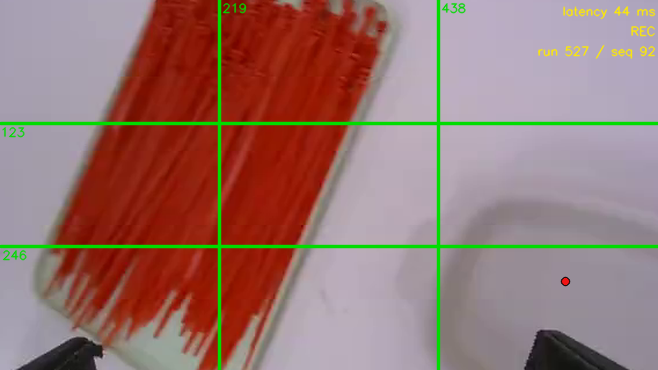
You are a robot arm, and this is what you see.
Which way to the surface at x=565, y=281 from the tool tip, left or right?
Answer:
Right
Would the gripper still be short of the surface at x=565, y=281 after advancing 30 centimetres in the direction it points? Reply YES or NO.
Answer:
NO
